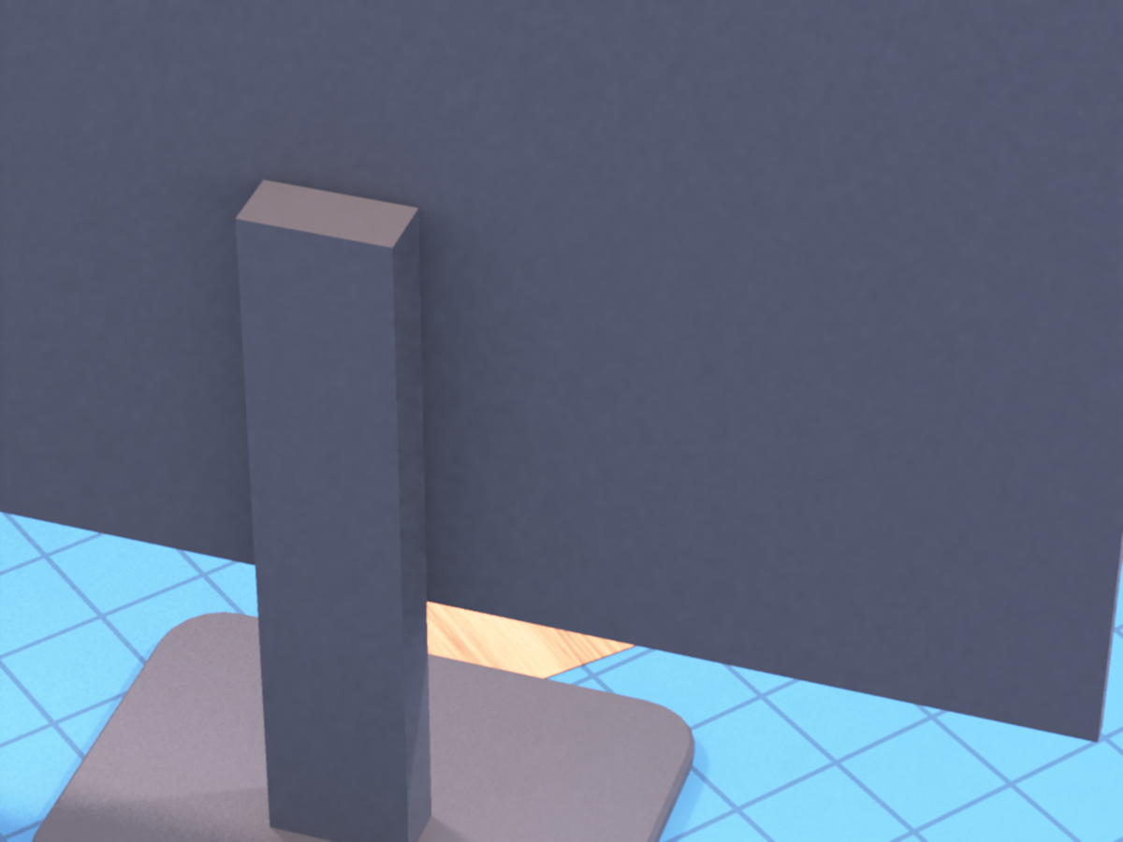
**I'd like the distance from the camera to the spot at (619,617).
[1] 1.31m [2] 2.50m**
1

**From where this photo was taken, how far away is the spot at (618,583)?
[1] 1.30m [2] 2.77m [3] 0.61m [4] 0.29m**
1

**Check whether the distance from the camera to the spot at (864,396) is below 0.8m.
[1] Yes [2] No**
2

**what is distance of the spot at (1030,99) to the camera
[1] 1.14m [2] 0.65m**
1

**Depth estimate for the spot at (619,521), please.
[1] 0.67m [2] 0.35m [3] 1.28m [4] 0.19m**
3

